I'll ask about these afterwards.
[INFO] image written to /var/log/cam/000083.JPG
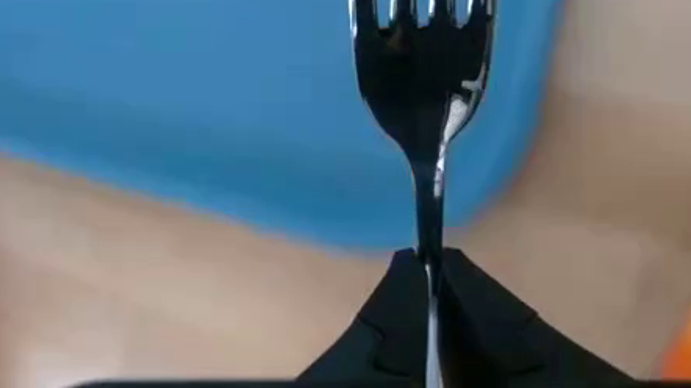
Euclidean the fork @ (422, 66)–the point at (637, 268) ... 12.9 cm
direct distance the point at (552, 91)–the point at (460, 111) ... 9.4 cm
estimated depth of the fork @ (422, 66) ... 10.1 cm
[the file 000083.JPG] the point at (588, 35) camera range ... 17.1 cm
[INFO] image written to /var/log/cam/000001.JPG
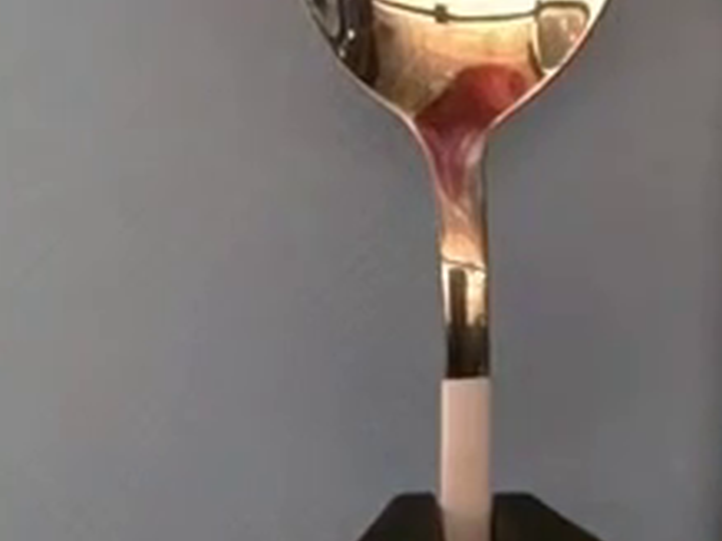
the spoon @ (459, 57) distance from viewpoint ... 11.0 cm
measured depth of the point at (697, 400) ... 11.7 cm
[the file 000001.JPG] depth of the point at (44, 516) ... 12.4 cm
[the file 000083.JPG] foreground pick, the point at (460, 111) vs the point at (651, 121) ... The point at (460, 111)
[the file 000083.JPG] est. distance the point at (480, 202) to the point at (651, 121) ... 6.5 cm
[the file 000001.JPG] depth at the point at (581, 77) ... 11.8 cm
